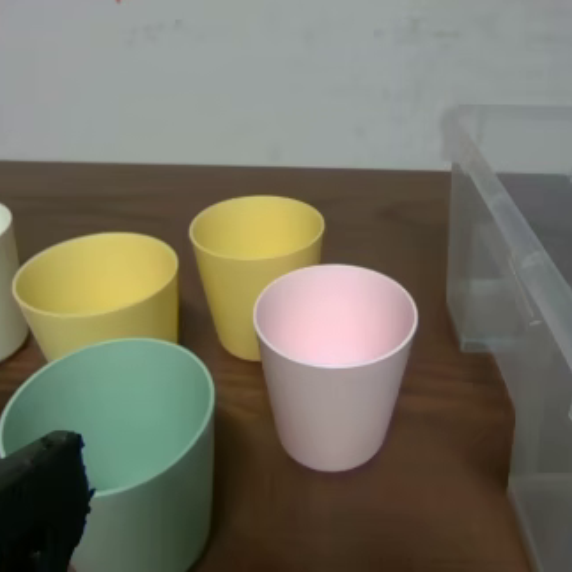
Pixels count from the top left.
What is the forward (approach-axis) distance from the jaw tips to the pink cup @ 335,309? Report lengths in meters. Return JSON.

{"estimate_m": 0.189}

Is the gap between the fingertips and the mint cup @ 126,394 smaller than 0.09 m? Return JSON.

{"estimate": false}

